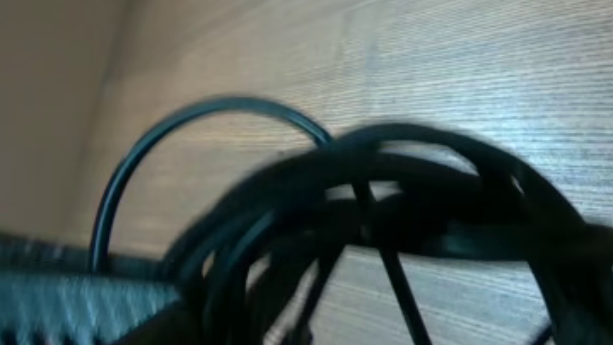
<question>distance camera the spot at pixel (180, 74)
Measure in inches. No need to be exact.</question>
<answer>Looks like 25 in.</answer>
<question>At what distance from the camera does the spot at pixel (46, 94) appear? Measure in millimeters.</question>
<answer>Its depth is about 870 mm.</answer>
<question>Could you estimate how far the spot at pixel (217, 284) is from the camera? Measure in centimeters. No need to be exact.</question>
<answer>About 10 cm from the camera.</answer>
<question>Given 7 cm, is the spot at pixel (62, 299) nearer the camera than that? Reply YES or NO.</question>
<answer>NO.</answer>
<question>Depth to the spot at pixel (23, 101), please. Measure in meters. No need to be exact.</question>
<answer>Roughly 0.85 m from the viewpoint.</answer>
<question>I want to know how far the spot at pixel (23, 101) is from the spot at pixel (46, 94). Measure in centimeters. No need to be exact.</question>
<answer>It's about 3 cm.</answer>
